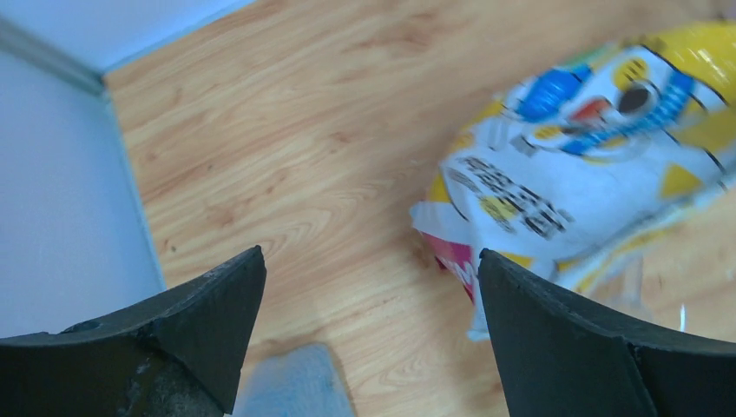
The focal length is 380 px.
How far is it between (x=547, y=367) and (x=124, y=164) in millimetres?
625

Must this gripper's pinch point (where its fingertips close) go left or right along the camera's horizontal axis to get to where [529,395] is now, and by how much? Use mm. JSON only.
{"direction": "right", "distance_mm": 44}

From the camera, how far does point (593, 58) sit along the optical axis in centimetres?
29.1

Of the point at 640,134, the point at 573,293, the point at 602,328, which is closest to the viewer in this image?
the point at 602,328

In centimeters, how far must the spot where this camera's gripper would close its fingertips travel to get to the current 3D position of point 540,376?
7.4

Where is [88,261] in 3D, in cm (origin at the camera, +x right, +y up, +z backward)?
(-34.2, -5.9, -44.4)

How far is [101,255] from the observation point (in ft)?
1.530

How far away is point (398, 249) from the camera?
1.497ft

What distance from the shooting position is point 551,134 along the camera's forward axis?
0.896 ft

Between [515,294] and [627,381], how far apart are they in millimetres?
49

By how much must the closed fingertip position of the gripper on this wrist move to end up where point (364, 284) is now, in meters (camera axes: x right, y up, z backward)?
(-0.012, -0.070, -0.307)

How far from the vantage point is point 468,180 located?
0.270m

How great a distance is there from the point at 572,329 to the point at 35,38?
0.669 meters

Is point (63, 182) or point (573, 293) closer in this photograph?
point (573, 293)

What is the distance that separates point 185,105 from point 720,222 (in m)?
0.678

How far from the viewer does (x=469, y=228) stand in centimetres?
24.5

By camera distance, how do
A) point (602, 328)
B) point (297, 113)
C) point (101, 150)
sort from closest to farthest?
point (602, 328), point (297, 113), point (101, 150)

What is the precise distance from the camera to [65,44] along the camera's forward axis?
1.655ft

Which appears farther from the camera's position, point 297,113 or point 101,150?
point 101,150

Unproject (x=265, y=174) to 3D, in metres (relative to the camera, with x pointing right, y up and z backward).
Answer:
(-0.144, 0.050, -0.494)

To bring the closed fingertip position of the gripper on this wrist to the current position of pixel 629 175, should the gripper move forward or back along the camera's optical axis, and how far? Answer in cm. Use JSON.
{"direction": "forward", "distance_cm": 6.2}

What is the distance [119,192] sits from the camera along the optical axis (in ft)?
1.731

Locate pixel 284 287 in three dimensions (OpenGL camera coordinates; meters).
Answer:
(-0.114, -0.094, -0.470)

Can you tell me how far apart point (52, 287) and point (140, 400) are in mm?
436

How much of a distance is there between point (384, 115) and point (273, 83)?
161 mm

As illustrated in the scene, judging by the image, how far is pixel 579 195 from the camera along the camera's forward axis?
22.5 centimetres

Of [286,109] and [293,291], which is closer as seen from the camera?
[293,291]
